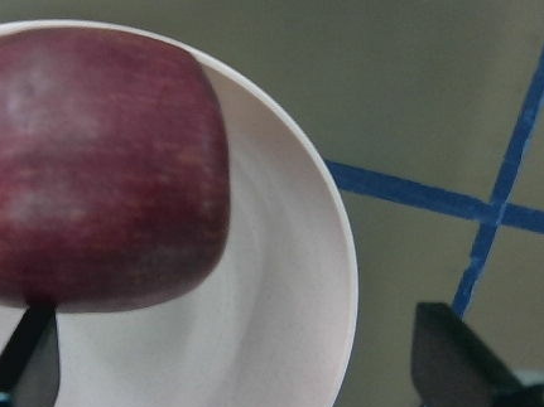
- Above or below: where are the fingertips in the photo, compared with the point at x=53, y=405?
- above
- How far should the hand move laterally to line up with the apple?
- 3.5cm left
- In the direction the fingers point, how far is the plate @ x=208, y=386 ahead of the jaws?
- 5.9cm
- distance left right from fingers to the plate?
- 0.6cm left
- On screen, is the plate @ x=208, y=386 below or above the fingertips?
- below
